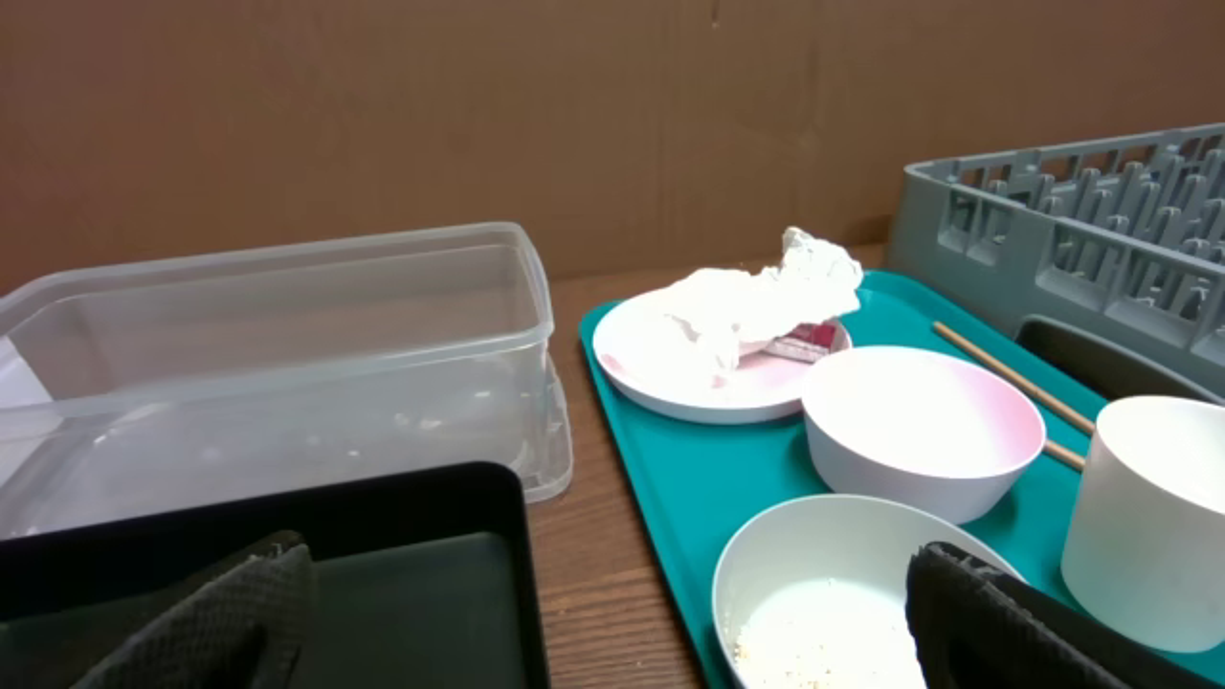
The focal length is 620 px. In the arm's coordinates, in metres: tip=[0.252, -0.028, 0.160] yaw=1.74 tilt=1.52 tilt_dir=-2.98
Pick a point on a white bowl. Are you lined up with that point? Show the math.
White bowl: pixel (925, 429)
Where the gripper would land, going straight down: below the image
Offset right in the image ≈ 0.181 m
Offset up in the image ≈ 0.231 m
Image right, in the arm's axes = (cos(yaw), sin(yaw)) = (cos(1.74), sin(1.74)) = (-0.168, 0.986)
Image up, in the arm's axes = (-sin(yaw), cos(yaw)) = (-0.986, -0.168)
Move = offset right × image right + offset up × image up = 0.181 × (-0.168, 0.986) + 0.231 × (-0.986, -0.168) = (-0.258, 0.140) m
Goal = tip + move = (0.252, -0.028) + (-0.258, 0.140) = (-0.006, 0.112) m
Length of the move = √((-0.258)² + 0.140²) = 0.294 m
Lined up (within 0.02 m)? 0.294 ≥ 0.02, so no
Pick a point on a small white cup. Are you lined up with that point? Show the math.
Small white cup: pixel (1145, 534)
Where the gripper would land, going straight down: below the image
Offset right in the image ≈ 0.196 m
Offset up in the image ≈ 0.099 m
Image right, in the arm's axes = (cos(yaw), sin(yaw)) = (cos(1.74), sin(1.74)) = (-0.168, 0.986)
Image up, in the arm's axes = (-sin(yaw), cos(yaw)) = (-0.986, -0.168)
Move = offset right × image right + offset up × image up = 0.196 × (-0.168, 0.986) + 0.099 × (-0.986, -0.168) = (-0.131, 0.177) m
Goal = tip + move = (0.252, -0.028) + (-0.131, 0.177) = (0.121, 0.149) m
Length of the move = √((-0.131)² + 0.177²) = 0.220 m
Lined up (within 0.02 m)? 0.220 ≥ 0.02, so no
